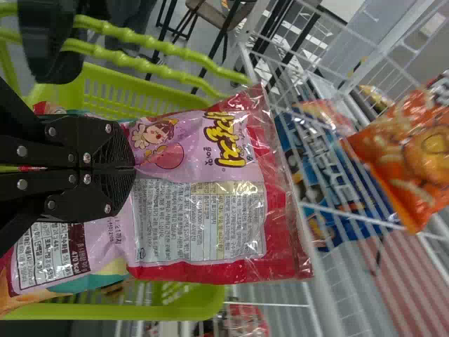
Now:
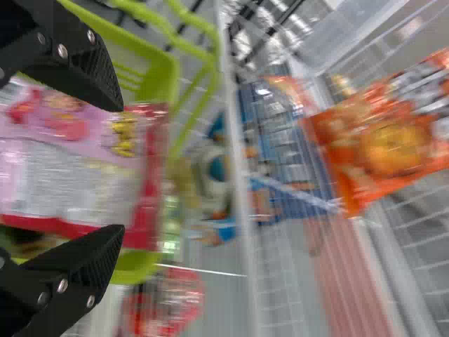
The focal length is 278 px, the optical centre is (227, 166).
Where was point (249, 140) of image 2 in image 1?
[292, 168]
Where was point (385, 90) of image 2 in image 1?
[424, 98]
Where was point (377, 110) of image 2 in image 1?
[420, 120]
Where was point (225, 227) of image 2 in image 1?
hidden
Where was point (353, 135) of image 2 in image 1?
[400, 148]
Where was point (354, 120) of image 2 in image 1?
[398, 133]
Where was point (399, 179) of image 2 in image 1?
out of view
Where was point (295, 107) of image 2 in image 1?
[331, 128]
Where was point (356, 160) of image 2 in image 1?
[410, 172]
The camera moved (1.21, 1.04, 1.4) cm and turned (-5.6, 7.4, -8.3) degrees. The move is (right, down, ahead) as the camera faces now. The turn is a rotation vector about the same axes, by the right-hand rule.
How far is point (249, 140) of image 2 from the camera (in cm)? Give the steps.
In image 1: (292, 168)
Lens distortion: small
Without the rotation = (292, 168) rotated by (5.6, -7.4, 8.3) degrees = (256, 148)
Disparity in y = 148 − 140 = 8 px, too small to triangulate
Estimated depth ≈ 46.3 cm
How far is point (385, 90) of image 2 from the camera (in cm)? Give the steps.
In image 1: (424, 98)
Lens distortion: small
Without the rotation = (424, 98) rotated by (5.6, -7.4, 8.3) degrees = (387, 101)
Disparity in y = 101 − 90 = 11 px
Pixels from centre = 101 − 166 = -65 px
Depth = (focal length × move down − pixels from centre × move ahead) / disparity = (278 × 1.04 − (-65) × 1.4) / 11 = (289.12 − (-91)) / 11 = 380.12 / 11 = 34.6 cm
